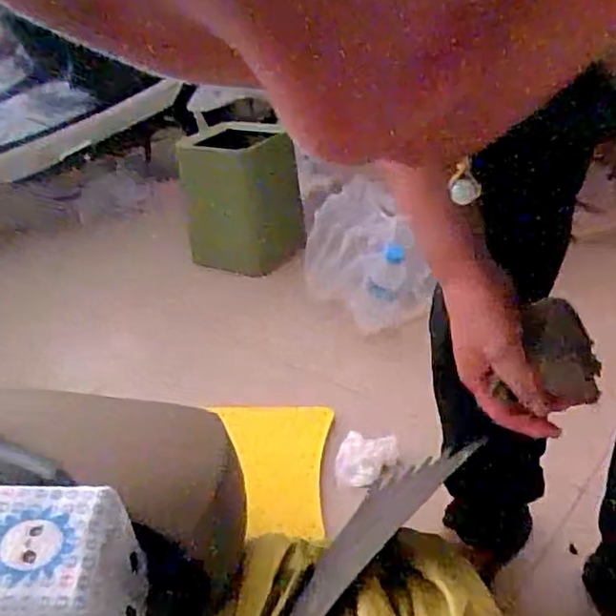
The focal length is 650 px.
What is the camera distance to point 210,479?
0.77 m

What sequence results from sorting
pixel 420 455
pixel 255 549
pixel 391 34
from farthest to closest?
pixel 420 455, pixel 255 549, pixel 391 34

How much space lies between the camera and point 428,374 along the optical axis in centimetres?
128.4

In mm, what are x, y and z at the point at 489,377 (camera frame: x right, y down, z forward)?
(131, 50, 466)

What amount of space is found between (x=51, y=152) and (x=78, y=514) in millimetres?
1416

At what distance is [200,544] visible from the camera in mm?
722

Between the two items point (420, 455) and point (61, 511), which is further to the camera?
point (420, 455)

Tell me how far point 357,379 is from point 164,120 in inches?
42.79

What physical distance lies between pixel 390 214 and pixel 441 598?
81.7cm

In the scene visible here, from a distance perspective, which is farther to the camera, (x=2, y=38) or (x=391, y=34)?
(x=2, y=38)

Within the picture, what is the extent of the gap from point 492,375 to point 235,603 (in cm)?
41.5

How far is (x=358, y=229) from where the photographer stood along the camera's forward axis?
1239mm

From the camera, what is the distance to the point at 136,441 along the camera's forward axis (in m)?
0.76

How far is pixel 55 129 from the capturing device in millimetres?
1735

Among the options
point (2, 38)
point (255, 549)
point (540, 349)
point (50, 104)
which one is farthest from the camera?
point (2, 38)

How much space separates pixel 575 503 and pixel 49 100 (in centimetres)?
159.6

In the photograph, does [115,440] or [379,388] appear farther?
[379,388]

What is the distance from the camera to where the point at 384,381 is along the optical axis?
1.28m

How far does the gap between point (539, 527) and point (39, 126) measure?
153.4 cm

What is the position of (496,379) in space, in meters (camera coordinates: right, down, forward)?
(0.134, 0.051, 0.461)

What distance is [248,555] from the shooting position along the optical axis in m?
0.73

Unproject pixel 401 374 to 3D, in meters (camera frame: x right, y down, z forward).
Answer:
(0.187, 0.132, 1.292)

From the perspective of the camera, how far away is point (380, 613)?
0.53 metres
